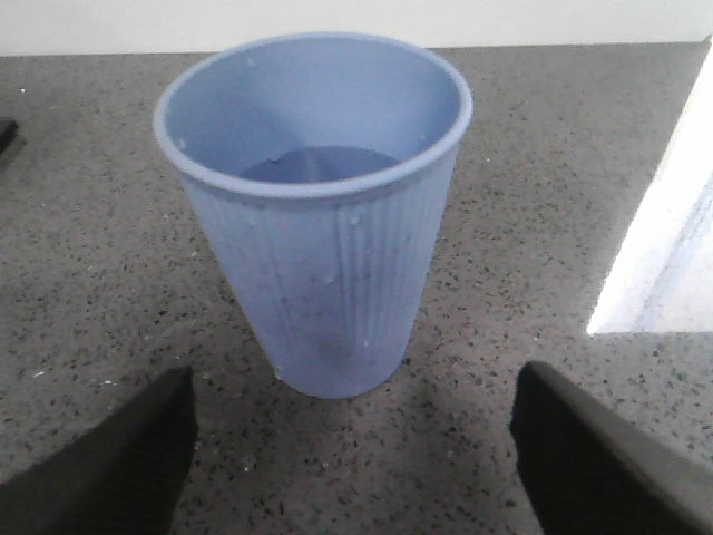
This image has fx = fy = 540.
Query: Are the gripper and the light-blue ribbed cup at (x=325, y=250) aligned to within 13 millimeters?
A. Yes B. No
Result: B
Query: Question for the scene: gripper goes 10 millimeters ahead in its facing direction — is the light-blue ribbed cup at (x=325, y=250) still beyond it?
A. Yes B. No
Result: A
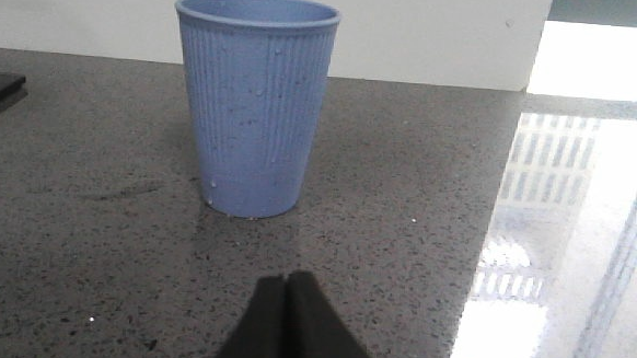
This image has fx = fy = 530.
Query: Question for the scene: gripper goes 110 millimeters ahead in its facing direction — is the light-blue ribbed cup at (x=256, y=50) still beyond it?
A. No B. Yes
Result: B
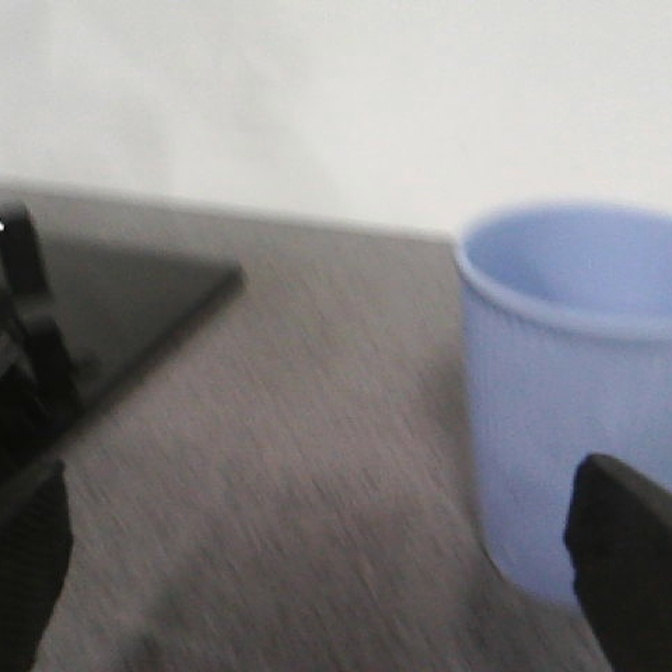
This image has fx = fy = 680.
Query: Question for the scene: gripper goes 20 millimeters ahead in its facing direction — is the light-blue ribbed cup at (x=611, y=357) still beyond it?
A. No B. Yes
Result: B
